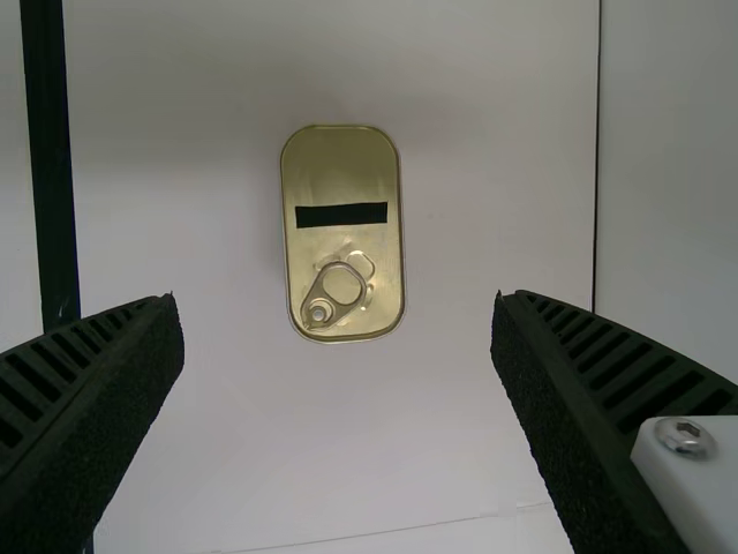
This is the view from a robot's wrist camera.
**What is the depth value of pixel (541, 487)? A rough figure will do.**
About 29 cm

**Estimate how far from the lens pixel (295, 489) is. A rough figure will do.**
About 26 cm

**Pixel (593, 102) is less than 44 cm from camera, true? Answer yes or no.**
Yes

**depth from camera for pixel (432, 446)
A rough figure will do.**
About 28 cm

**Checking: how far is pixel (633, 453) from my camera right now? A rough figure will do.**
About 6 cm

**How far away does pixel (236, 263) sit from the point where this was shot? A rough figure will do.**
About 25 cm

